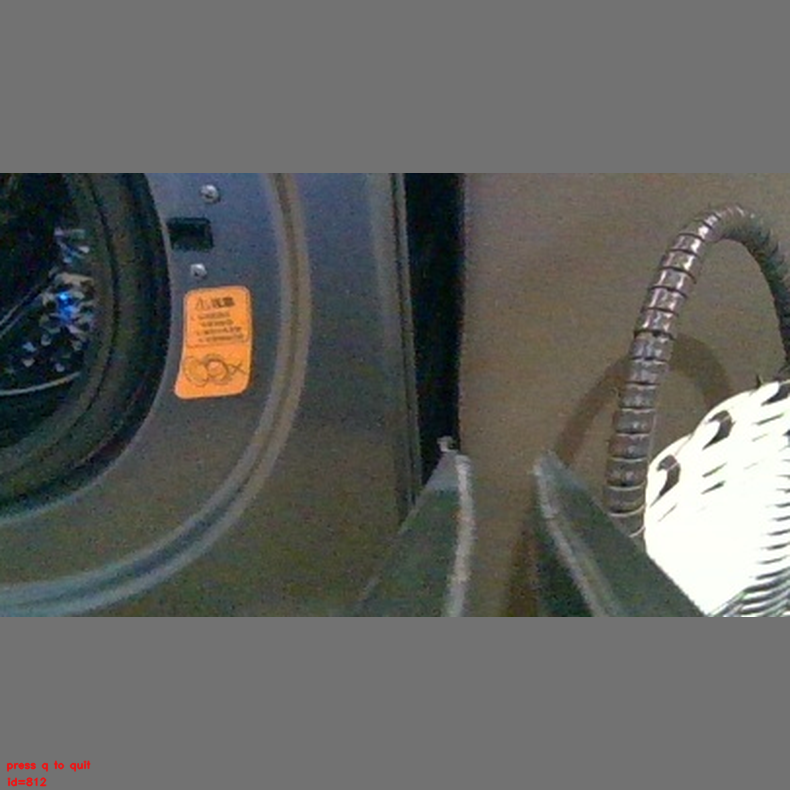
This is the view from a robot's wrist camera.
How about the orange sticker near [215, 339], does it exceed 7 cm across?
no

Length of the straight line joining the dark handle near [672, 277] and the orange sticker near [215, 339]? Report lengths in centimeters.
21.5

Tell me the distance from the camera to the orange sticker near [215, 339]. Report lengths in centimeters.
35.4

